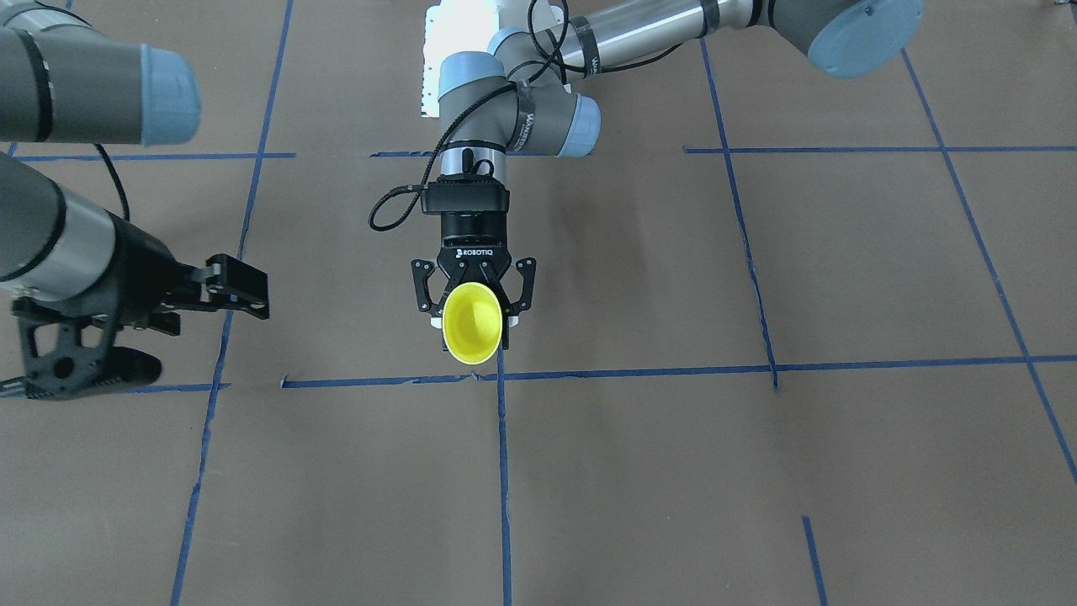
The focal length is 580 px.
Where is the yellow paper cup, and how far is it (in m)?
(471, 323), 0.633 m
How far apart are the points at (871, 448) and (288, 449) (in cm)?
80.4
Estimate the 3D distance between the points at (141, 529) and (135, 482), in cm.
6.4
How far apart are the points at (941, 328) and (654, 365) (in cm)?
45.3
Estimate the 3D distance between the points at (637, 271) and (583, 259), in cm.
8.7
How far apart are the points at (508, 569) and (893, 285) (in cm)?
72.9
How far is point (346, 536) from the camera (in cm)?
74.3
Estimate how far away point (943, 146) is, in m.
1.056
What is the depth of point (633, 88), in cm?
106.7
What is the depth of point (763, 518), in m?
0.767
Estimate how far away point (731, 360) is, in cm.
85.8
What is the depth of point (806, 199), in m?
0.986
